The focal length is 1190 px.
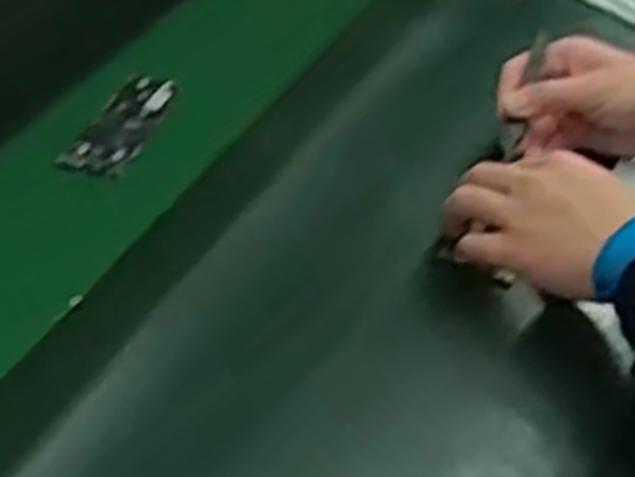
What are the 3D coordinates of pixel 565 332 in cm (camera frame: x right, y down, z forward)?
(13.7, 5.2, 67.1)

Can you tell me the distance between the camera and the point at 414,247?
2.308 ft

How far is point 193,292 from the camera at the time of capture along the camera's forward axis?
0.675 metres

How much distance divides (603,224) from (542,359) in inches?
3.27

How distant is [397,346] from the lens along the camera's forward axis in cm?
63.5

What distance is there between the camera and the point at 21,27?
3.189 feet

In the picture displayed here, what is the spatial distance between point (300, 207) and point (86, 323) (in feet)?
0.556

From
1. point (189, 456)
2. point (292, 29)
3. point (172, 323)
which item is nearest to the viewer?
point (189, 456)

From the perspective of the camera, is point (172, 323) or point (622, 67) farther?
point (622, 67)

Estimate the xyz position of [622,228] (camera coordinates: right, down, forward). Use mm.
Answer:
(150, -5, 602)

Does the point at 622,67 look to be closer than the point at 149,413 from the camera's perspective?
No

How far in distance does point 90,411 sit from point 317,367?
0.119 metres

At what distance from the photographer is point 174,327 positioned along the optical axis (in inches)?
25.45

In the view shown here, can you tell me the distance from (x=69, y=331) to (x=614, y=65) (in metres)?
0.357

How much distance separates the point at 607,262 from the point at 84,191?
1.012ft

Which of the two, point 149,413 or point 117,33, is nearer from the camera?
point 149,413

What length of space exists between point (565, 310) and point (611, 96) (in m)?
0.147

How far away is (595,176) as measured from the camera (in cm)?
64.2

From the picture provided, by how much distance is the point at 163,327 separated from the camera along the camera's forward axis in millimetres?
649

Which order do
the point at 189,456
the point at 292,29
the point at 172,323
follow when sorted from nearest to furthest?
1. the point at 189,456
2. the point at 172,323
3. the point at 292,29

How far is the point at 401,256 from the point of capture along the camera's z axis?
69.5 cm

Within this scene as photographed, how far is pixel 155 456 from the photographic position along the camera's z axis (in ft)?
1.826

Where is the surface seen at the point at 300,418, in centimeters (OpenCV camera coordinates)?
(-0.9, 8.9, 59.0)
